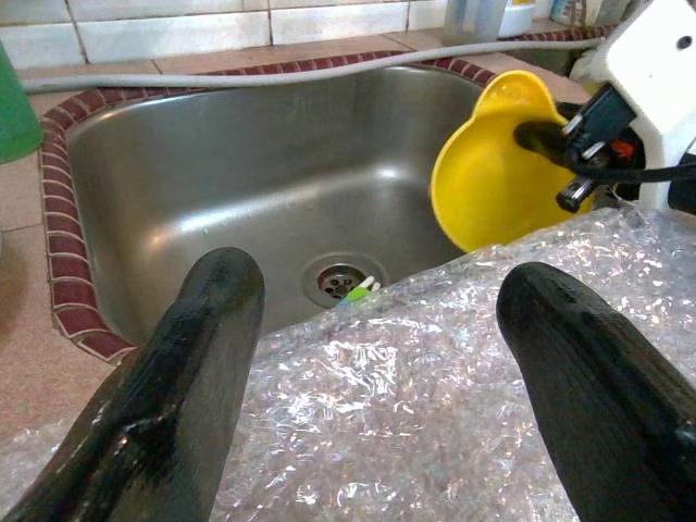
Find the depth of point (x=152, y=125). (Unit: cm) Roughly 40.0 cm.
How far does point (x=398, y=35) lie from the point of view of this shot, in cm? Roughly 56.8 cm from the viewpoint.
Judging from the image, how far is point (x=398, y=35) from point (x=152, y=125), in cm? I'd say 34.2 cm.
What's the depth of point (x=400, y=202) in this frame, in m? It's 0.552 m away.
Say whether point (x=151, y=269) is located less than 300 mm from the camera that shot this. No.
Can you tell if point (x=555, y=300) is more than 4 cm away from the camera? Yes.
